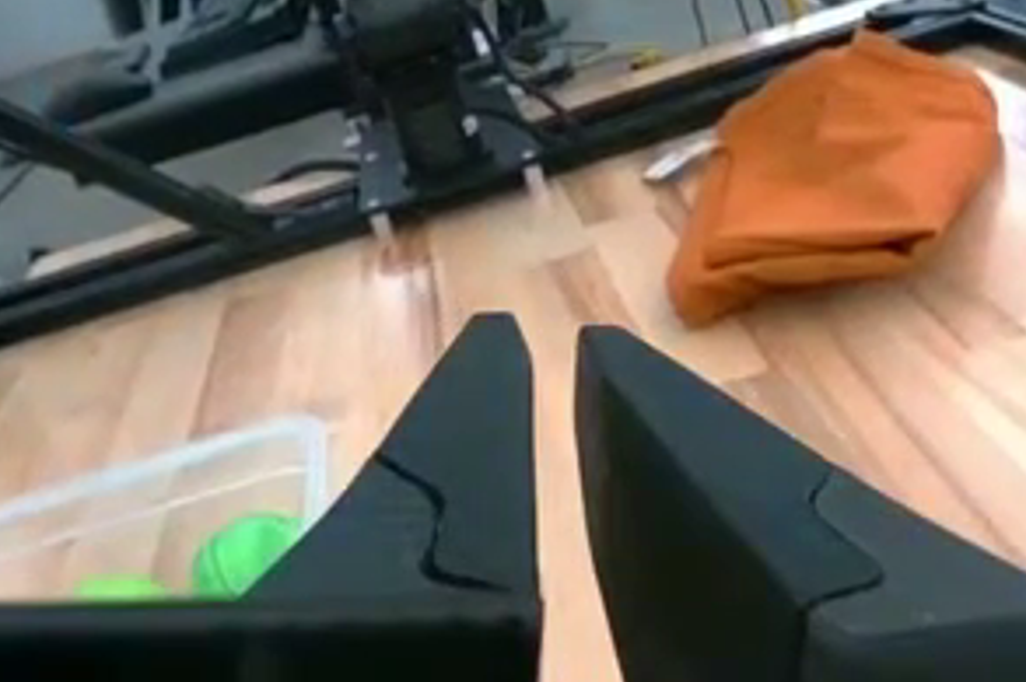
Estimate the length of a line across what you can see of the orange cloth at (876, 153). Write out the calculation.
Physical span ≈ 15.5 cm
Edges: (700, 200), (994, 123)
Apparent span = √((994 - 700)² + (200 - 123)²) = 304 px
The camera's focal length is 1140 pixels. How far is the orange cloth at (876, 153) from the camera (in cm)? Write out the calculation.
Distance = focal length × physical span / apparent span = 1140 × 15.5 / 304 = 58.1 cm
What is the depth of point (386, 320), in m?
0.639
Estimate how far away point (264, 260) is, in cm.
78.3
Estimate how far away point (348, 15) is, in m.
0.744
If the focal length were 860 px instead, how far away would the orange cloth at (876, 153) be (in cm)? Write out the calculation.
Distance = focal length × physical span / apparent span = 860 × 15.5 / 304 = 43.8 cm
